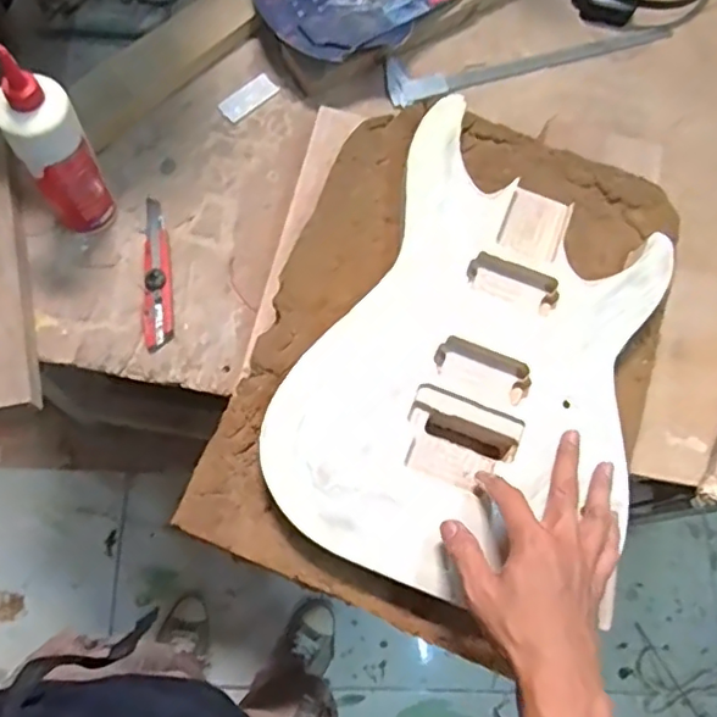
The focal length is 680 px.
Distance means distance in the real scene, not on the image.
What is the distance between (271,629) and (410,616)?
813mm

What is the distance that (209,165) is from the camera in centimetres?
80.4

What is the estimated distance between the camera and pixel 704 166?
2.778ft

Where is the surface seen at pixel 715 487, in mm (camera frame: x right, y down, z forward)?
(366, 132, 710)

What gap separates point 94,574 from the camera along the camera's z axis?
1297 mm

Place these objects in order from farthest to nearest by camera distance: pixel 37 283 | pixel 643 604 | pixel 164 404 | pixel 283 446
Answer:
pixel 643 604
pixel 164 404
pixel 37 283
pixel 283 446

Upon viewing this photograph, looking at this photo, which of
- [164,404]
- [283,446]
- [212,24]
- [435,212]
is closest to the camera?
[283,446]

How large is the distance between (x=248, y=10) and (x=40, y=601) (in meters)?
1.09

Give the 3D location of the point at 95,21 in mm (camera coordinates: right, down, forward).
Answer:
(-319, -408, 830)

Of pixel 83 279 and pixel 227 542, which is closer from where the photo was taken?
pixel 227 542

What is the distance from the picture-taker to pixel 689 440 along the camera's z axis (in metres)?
0.74

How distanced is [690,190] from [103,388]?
0.92 m

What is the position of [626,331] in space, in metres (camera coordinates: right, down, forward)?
(0.234, -0.024, 0.607)

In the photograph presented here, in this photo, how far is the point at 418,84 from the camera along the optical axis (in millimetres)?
852

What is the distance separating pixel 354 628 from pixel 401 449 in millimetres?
865

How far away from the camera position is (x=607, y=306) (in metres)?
0.61

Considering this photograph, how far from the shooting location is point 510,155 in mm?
703

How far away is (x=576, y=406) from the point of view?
57.9cm

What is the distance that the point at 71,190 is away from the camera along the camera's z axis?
26.38 inches

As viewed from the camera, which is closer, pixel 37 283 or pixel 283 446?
pixel 283 446

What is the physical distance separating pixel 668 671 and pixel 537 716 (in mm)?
1098

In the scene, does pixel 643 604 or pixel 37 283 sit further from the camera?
pixel 643 604

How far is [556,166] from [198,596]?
1.00 metres
